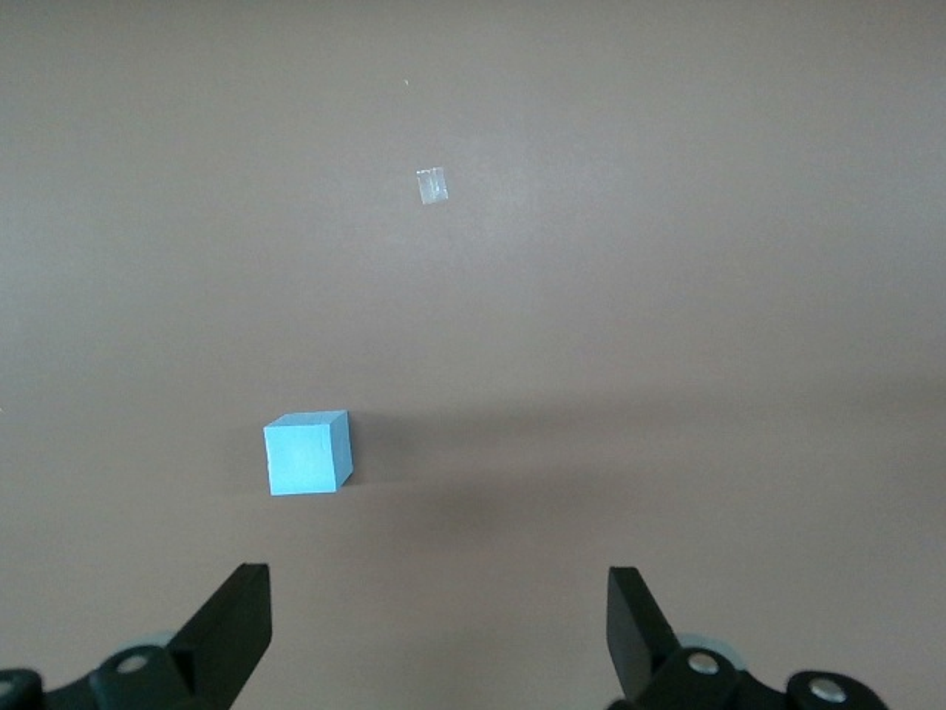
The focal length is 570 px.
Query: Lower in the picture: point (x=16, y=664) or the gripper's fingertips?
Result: Point (x=16, y=664) is lower in the picture.
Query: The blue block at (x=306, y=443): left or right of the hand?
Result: Left.
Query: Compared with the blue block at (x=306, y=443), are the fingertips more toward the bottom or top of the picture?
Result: The fingertips are nearer the bottom of the picture than the blue block at (x=306, y=443).
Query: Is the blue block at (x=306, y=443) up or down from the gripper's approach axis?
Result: The gripper should go down.
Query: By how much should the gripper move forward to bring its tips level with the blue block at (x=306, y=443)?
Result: Roughly 321 mm ahead of the tips.
